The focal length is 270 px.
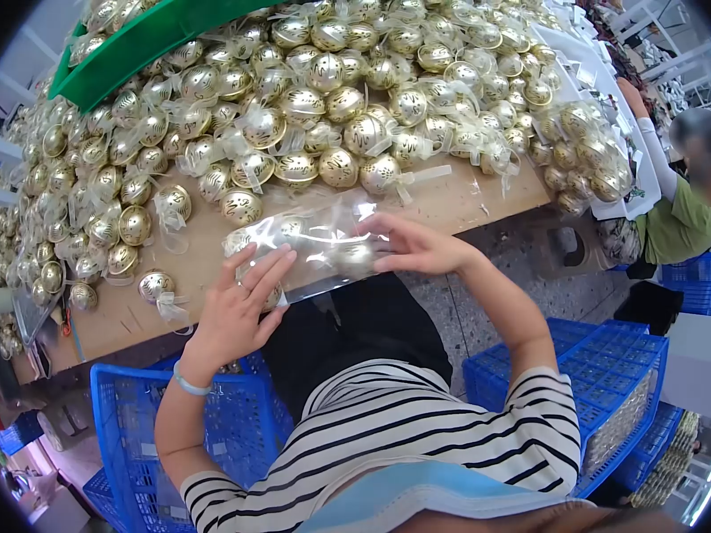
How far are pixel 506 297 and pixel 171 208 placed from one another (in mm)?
480

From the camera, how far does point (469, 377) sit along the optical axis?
1.134 metres

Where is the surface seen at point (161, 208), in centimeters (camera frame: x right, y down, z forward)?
(-26.9, -8.1, 30.1)

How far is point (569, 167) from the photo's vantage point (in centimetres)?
33.3

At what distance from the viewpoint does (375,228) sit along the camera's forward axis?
0.338m

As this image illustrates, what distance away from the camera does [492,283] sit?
337 mm

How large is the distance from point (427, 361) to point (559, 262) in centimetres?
117.9

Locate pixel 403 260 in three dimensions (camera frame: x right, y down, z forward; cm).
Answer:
(5.8, -0.7, 32.8)

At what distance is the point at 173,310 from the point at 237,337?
0.410 ft

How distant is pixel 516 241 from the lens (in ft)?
4.074

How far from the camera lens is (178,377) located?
268 mm

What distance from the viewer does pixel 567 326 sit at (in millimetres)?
1014

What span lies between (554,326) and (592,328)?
0.215 meters

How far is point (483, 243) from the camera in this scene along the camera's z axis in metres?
1.230

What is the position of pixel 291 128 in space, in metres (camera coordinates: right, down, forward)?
(-0.085, -0.180, 0.316)

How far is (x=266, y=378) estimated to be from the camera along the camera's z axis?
25.78 inches

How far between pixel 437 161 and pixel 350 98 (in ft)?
0.558

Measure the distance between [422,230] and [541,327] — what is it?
242 millimetres
